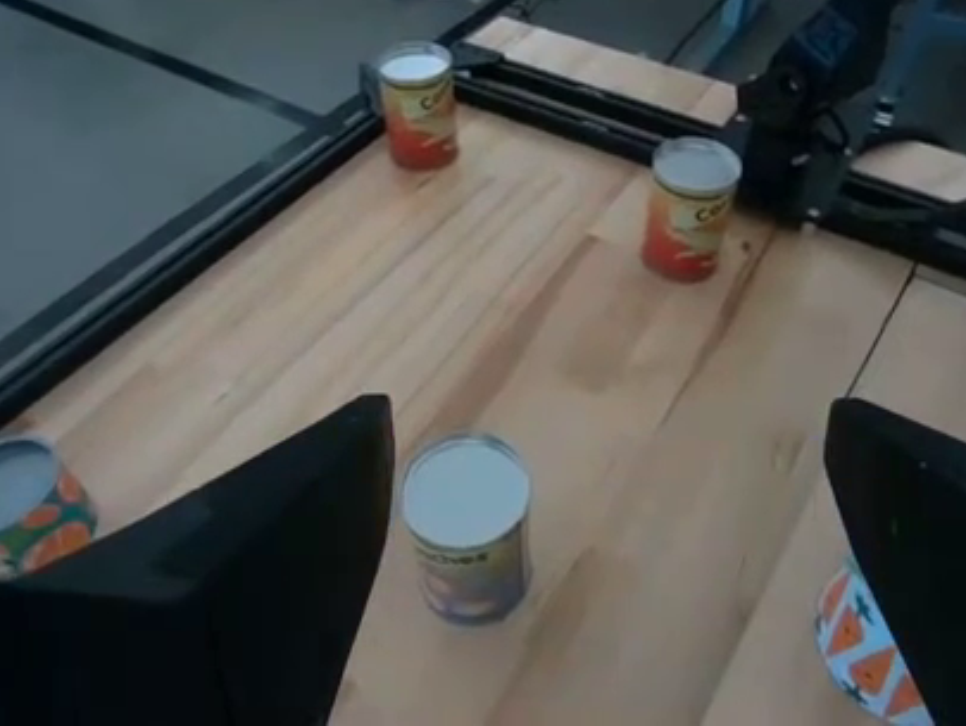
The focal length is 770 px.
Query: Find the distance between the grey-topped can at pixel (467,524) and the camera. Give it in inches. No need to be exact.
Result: 15 in
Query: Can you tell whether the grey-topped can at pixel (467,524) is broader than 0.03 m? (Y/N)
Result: Y
